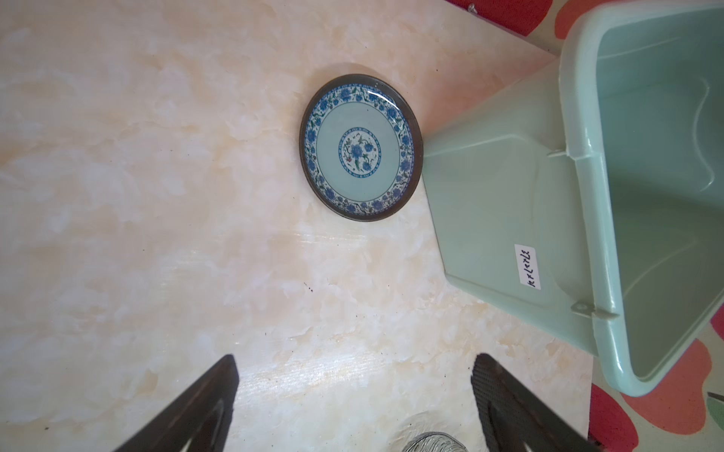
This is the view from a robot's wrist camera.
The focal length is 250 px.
**If this photo were cropped to just its right half, would most of the mint-green plastic bin at 498,203 survive the crop?**
Yes

**If this picture were projected onto a screen, which side would the mint-green plastic bin at 498,203 be on for the audience in front: right or left?**
Right

